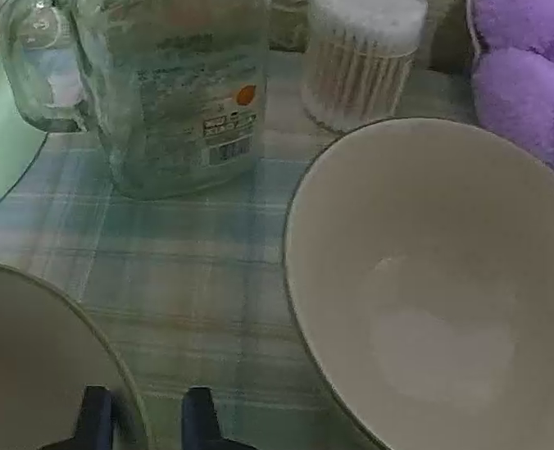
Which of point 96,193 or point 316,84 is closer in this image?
point 96,193

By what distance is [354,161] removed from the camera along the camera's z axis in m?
0.16

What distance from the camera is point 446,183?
17.5 cm

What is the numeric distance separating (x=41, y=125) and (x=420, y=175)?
152 mm

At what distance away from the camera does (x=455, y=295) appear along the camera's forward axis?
0.19m

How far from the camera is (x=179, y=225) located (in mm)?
220

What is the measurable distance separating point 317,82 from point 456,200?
0.11m

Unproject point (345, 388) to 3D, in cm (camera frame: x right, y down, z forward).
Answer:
(1.7, 3.8, 11.4)

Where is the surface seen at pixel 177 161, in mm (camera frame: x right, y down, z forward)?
(-40, -27, 205)

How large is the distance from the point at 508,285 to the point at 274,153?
12.9 centimetres

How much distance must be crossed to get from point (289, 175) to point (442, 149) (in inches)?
3.52

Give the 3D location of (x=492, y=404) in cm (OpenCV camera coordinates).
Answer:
(8.3, 6.2, 16.7)

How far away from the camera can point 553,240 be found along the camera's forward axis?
16.6cm

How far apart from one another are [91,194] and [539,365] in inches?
8.08

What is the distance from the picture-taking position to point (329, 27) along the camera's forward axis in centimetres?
22.1

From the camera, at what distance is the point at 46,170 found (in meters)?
0.23

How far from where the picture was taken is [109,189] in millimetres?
228

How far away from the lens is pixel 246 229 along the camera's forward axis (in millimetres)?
223

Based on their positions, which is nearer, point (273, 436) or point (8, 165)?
point (273, 436)

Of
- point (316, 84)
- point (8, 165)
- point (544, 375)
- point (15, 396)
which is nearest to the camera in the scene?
point (15, 396)

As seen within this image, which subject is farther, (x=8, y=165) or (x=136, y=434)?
(x=8, y=165)

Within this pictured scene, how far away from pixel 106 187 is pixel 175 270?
0.06 metres

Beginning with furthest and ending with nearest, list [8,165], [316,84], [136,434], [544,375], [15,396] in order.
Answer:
[316,84] > [8,165] > [544,375] > [15,396] > [136,434]
